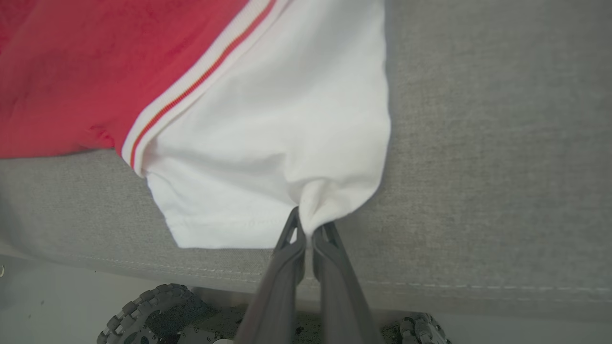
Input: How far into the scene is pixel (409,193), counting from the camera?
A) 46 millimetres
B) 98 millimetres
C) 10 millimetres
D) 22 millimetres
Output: B)
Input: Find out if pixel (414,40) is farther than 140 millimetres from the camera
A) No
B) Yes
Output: A)
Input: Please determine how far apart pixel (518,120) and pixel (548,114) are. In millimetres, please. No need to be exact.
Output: 9 millimetres
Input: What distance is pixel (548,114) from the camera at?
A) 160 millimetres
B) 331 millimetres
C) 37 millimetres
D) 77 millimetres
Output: D)
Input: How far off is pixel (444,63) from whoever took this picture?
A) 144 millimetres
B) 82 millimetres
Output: B)
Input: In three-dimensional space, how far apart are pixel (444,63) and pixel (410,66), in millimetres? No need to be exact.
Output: 11 millimetres
